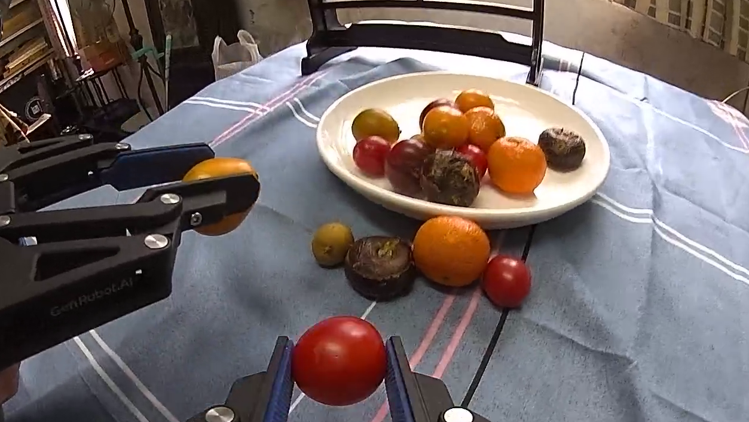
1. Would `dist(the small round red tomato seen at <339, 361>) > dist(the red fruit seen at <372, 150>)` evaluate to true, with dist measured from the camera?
no
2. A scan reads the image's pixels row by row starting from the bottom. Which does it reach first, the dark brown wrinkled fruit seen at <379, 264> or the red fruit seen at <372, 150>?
the dark brown wrinkled fruit
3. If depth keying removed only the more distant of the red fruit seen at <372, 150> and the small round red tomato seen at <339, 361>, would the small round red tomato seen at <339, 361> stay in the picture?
yes
